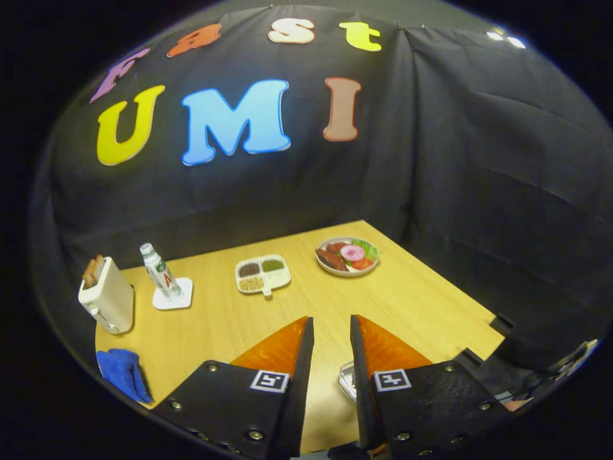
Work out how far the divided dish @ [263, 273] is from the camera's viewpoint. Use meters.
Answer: Relative to the camera, the divided dish @ [263, 273] sits at a depth of 0.581 m.
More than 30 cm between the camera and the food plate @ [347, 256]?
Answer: Yes.
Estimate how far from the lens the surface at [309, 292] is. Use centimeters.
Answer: Seen from the camera, the surface at [309, 292] lies at a depth of 52.8 cm.
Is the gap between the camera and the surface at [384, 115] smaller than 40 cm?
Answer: No.
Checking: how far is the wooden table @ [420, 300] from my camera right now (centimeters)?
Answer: The distance from the camera to the wooden table @ [420, 300] is 45.3 cm.
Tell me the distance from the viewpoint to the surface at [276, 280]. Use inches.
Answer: Measured from the camera, the surface at [276, 280] is 22.0 in away.
